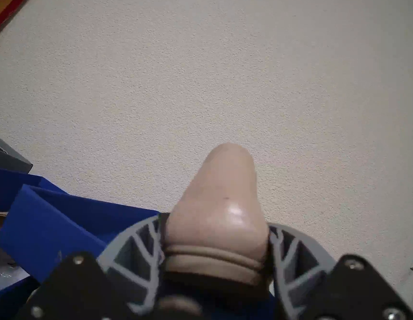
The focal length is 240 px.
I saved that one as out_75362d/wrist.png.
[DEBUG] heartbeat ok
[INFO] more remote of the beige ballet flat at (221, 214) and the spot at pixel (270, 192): The spot at pixel (270, 192)
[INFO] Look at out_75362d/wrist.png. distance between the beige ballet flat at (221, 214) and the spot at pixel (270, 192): 0.369 m
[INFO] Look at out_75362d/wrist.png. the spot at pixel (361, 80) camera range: 0.496 m
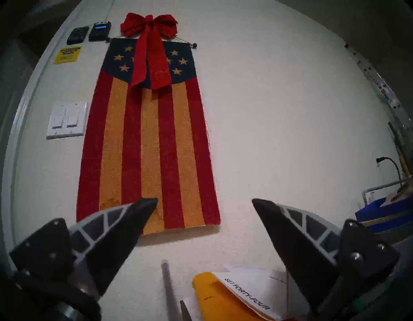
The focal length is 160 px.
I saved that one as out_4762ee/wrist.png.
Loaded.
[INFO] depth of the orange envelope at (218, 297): 0.172 m
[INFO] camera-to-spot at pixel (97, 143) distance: 0.381 m
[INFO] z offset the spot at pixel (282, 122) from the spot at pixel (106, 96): 0.180 m
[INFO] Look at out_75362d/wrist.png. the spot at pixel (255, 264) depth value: 0.094 m
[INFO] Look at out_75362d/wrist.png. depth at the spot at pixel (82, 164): 0.425 m
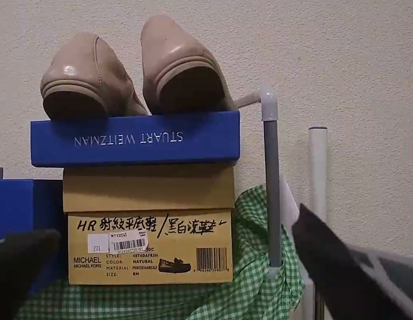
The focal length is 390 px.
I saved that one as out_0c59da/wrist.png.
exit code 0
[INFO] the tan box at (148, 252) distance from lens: 0.326 m
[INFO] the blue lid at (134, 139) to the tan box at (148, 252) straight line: 0.100 m
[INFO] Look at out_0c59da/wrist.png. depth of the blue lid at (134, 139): 0.293 m
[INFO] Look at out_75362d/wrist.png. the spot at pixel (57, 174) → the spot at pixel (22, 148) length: 0.093 m
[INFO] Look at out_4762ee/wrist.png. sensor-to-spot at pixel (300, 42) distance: 1.015 m
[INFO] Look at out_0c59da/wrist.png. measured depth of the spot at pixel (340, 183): 0.685 m
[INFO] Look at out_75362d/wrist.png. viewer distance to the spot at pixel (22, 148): 0.418 m
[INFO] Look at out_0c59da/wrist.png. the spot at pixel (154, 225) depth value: 0.326 m
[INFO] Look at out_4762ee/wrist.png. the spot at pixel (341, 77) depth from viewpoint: 1.035 m
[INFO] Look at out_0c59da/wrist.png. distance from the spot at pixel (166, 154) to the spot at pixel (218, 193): 0.061 m
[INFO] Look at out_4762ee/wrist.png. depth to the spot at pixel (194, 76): 0.565 m
